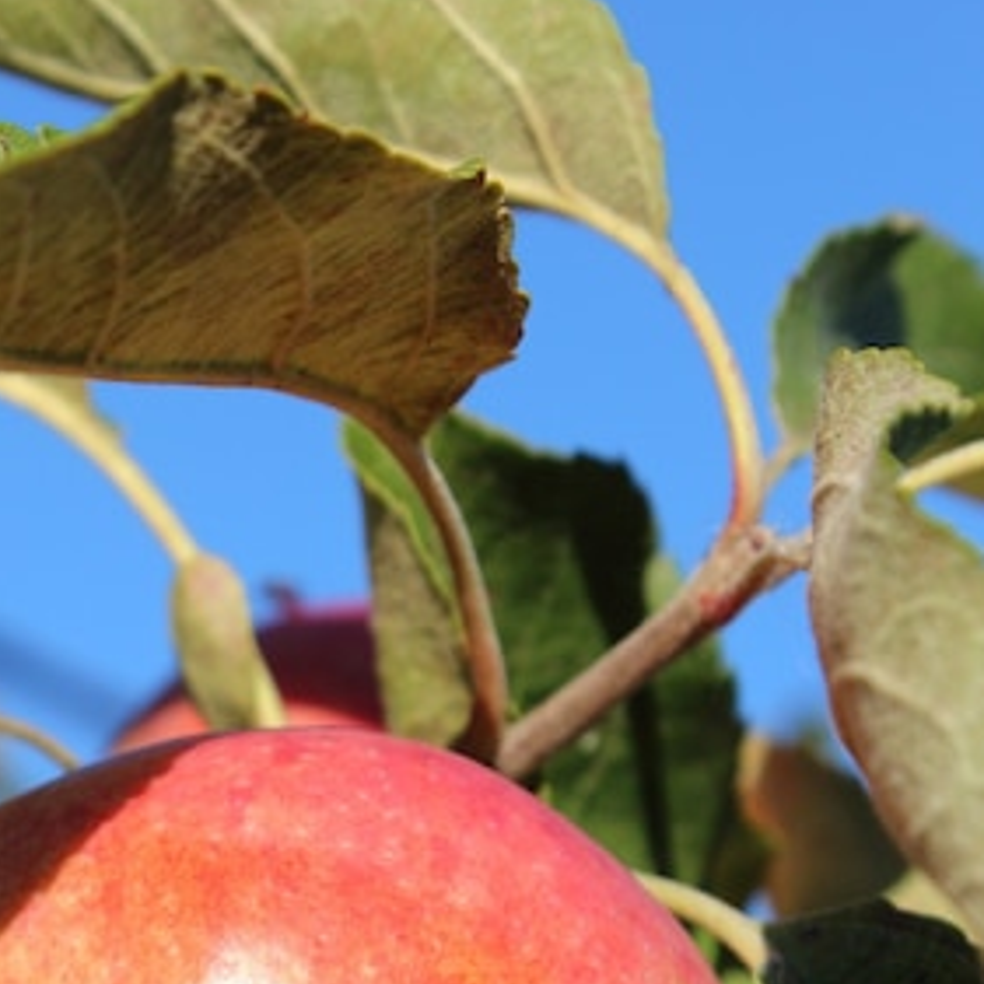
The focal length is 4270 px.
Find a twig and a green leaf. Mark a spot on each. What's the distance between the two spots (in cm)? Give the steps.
Twig: pixel (656, 642), depth: about 35.0 cm
Green leaf: pixel (555, 632), depth: about 38.1 cm
Offset in the image plane: about 0.7 cm
Depth offset = 38.1 - 35.0 = 3.1 cm
Distance = sqrt(offset in the image plane^2 + depth offset^2) = sqrt(0.7^2 + 3.1^2) = 3.2 cm
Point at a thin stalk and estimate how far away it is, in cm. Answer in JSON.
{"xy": [698, 327], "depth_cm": 37.3}
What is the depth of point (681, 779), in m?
0.388
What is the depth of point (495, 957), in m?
0.301
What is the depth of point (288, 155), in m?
0.286
